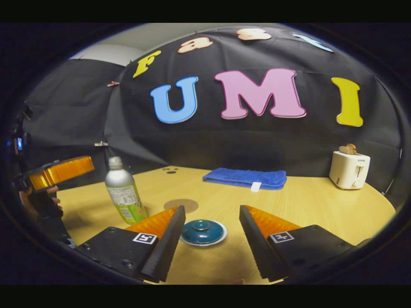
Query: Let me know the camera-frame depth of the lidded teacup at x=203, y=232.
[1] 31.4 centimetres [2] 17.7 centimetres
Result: [2]
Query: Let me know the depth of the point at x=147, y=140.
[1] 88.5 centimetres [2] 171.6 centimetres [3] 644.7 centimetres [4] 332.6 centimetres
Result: [1]
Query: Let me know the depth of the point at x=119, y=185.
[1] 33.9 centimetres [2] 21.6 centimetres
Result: [2]
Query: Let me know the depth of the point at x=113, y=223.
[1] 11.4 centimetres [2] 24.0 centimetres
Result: [2]
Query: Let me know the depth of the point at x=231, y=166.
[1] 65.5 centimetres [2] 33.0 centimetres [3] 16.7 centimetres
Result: [1]
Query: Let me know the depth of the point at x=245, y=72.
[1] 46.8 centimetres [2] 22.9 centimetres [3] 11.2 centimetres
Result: [1]
